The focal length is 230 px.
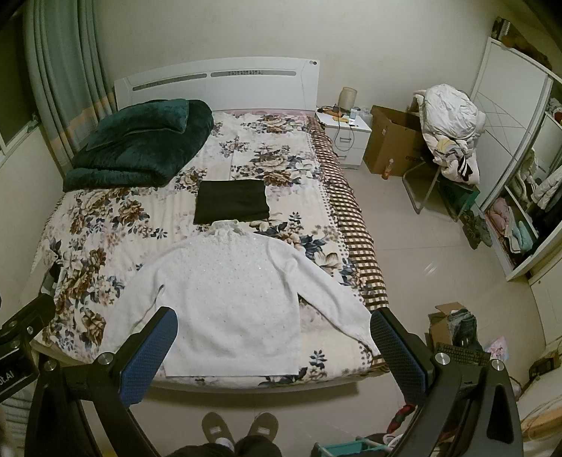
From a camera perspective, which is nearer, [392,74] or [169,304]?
[169,304]

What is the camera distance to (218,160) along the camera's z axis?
118.5 centimetres

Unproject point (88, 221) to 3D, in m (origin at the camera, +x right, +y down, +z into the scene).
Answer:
(-0.952, -0.054, 0.834)

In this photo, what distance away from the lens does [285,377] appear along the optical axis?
23.12 inches

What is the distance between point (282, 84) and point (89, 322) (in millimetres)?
1973

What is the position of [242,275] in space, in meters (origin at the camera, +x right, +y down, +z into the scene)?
(-0.131, 0.160, 0.759)

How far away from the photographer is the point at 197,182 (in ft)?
3.484

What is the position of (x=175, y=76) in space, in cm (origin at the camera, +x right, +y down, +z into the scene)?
(-84.3, -125.9, 142.5)

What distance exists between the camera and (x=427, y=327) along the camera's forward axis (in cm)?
112.6

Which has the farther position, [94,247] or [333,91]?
[333,91]

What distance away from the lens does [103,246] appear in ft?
2.509

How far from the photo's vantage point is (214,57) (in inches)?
54.54

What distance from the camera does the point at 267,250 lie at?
830mm

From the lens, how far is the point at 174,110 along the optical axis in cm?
117.3

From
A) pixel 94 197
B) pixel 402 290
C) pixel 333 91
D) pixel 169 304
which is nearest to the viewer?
pixel 169 304

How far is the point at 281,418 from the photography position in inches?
30.83

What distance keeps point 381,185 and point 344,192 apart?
1.083m

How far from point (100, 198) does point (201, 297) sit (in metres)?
0.833

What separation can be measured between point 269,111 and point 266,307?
1549mm

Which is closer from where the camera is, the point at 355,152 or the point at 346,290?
the point at 346,290

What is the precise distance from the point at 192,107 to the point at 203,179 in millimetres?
691

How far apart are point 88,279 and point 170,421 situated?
29.70 inches

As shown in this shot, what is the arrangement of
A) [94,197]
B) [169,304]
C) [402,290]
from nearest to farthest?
[169,304] < [94,197] < [402,290]
